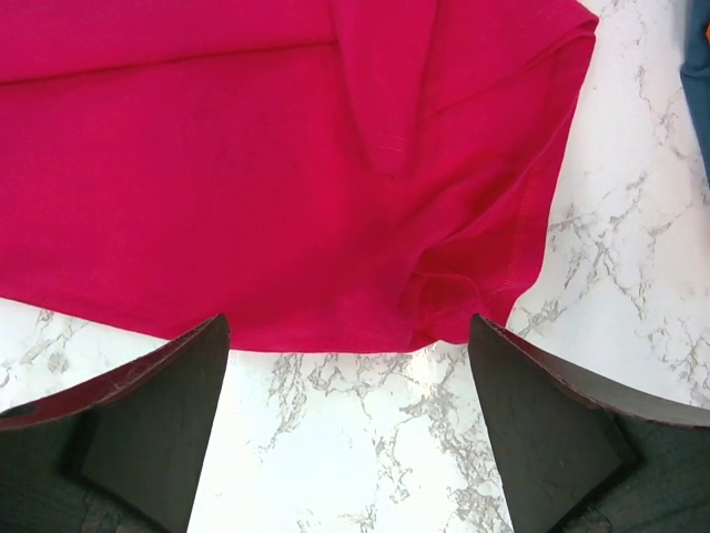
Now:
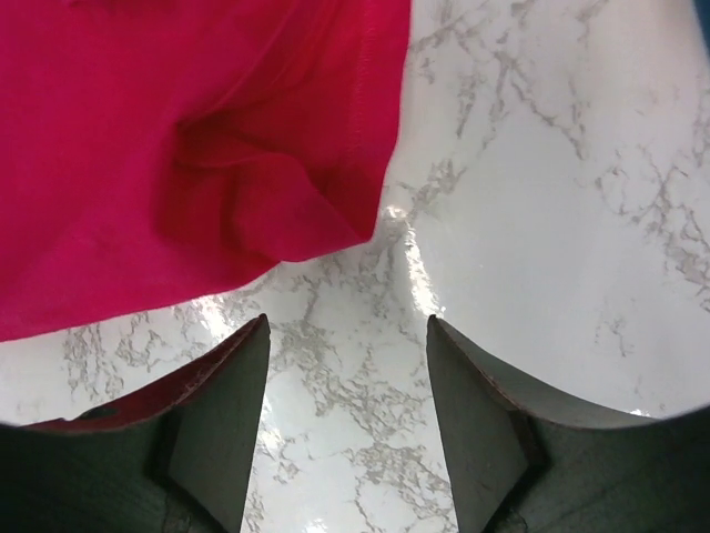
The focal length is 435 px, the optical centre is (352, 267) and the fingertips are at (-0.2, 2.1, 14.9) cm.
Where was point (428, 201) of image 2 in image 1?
[538, 323]
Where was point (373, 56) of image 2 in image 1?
[526, 229]
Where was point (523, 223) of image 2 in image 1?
[597, 352]
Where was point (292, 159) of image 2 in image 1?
[471, 281]
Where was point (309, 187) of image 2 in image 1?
[478, 299]
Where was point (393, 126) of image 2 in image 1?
[535, 272]
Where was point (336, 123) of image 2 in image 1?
[499, 265]
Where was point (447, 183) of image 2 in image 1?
[552, 315]
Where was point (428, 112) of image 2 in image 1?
[549, 268]
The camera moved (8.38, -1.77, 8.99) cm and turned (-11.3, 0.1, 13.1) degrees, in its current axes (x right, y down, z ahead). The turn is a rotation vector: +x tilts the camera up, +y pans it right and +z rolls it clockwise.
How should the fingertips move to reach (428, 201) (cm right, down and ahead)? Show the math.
In image 1: (538, 323)
Lens distortion: small
Without the rotation = (538, 323) rotated by (11.3, -0.1, -13.1) degrees = (536, 194)
Shift in x = 536 - 428 = 108 px
Pixels from centre = 536 - 352 = 184 px
Depth = (focal length * move right - pixels from centre * move ahead) / shift = (435 * 8.38 - 184 * 8.99) / 108 = (3645.3 - 1654.16) / 108 = 1991.14 / 108 = 18.4 cm
Right of the camera = (x - centre x) * depth / focal length = (428 - 352) * 18.4 / 435 = 3.2 cm
Down from the camera = (y - centre y) * depth / focal length = (201 - 267) * 18.4 / 435 = -2.8 cm
Offset = (right, down, depth) - fingertips = (3.2, -2.8, 18.4) - (-0.2, 2.1, 14.9) = (3.4, -4.9, 3.5) cm
Is that point where the fingertips would close? no
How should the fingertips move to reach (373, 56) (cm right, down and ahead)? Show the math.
In image 1: (526, 229)
Lens distortion: small
Without the rotation = (526, 229) rotated by (11.3, -0.1, -13.1) degrees = (509, 100)
Shift in x = 509 - 373 = 136 px
Pixels from centre = 509 - 352 = 157 px
Depth = (focal length * move right - pixels from centre * move ahead) / shift = (435 * 8.38 - 157 * 8.99) / 136 = (3645.3 - 1411.43) / 136 = 2233.87 / 136 = 16.4 cm
Right of the camera = (x - centre x) * depth / focal length = (373 - 352) * 16.4 / 435 = 0.8 cm
Down from the camera = (y - centre y) * depth / focal length = (56 - 267) * 16.4 / 435 = -8.0 cm
Offset = (right, down, depth) - fingertips = (0.8, -8.0, 16.4) - (-0.2, 2.1, 14.9) = (1.0, -10.1, 1.5) cm
Is that point where the fingertips would close? no
